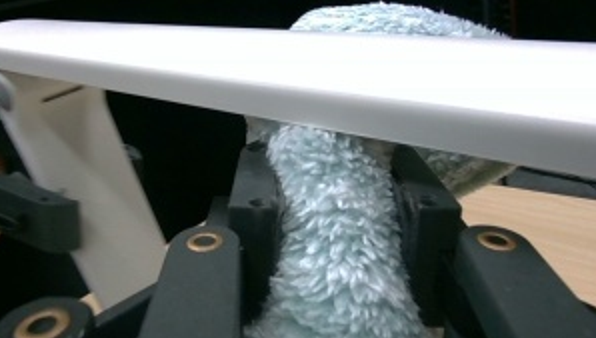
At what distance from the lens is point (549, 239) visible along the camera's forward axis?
456mm

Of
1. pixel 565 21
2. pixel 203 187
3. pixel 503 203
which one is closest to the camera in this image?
pixel 503 203

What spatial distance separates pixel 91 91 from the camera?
15.7 centimetres

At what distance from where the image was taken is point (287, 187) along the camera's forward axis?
0.279ft

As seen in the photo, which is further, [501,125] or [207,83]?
[207,83]

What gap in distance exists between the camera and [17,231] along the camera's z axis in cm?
16.2

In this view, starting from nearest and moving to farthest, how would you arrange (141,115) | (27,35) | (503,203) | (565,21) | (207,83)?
(207,83), (27,35), (503,203), (141,115), (565,21)

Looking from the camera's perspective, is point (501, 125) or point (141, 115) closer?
point (501, 125)

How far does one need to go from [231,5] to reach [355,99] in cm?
146.5

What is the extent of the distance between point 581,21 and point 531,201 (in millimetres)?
1481

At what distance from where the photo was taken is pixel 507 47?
0.072 meters

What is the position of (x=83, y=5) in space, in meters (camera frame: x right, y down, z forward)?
(-0.552, -0.421, 1.072)

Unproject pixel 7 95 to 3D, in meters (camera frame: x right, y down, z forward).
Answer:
(-0.096, -0.024, 0.138)

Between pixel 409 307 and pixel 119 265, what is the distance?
141 mm

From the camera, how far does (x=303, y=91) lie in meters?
0.078

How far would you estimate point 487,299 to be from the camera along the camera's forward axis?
0.062 metres

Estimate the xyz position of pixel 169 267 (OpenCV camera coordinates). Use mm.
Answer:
(-19, 15, 65)

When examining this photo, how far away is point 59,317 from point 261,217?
33mm

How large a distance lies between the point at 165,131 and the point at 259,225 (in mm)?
1289

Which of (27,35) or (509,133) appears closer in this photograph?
(509,133)

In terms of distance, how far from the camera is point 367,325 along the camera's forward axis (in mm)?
73

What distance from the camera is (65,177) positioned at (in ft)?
0.518
